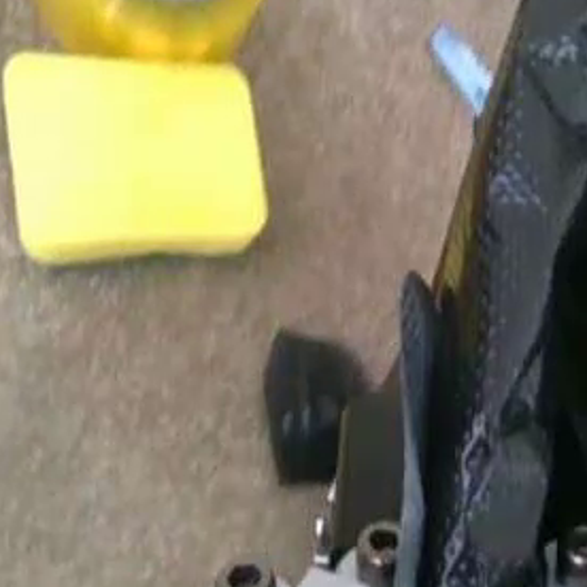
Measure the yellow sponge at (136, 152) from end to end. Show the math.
Physical size ≈ 11.3 cm
Endpoints: (12, 160), (258, 146)
Apparent size = √((258 − 12)² + (160 − 146)²) = 246 px
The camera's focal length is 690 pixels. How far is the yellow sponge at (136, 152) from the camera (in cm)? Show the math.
Depth = focal length × physical size / apparent size = 690 × 11.3 / 246 = 31.7 cm
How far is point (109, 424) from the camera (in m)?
0.319
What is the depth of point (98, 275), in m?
0.329
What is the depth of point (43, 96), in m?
0.300
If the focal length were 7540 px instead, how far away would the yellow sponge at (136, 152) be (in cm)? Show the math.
Depth = focal length × physical size / apparent size = 7540 × 11.3 / 246 = 346.3 cm
